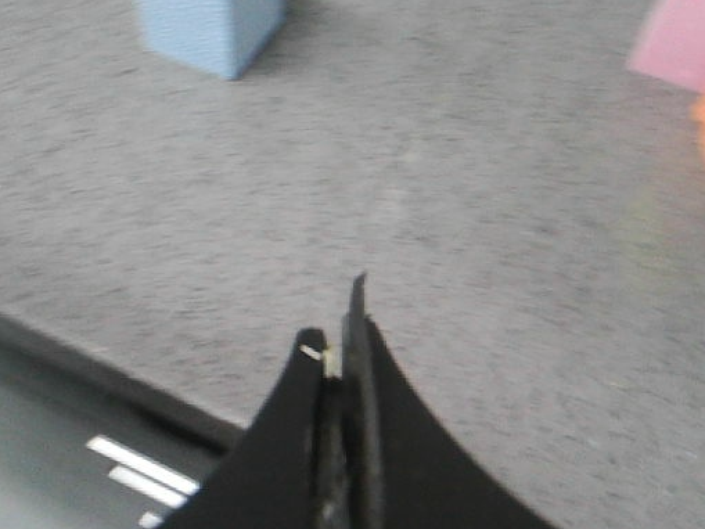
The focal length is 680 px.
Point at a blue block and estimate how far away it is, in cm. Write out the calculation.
Pixel: (209, 28)
Edges: (141, 12), (274, 30)
Span in the image = sqrt((274 - 141)**2 + (30 - 12)**2) = 134 px
Actual span ~ 7.8 cm
Distance = focal length * actual span / span in the image = 680 * 7.8 / 134 = 39.6 cm
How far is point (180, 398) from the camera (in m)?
0.286
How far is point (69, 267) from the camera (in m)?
0.318
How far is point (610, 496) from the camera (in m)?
0.268
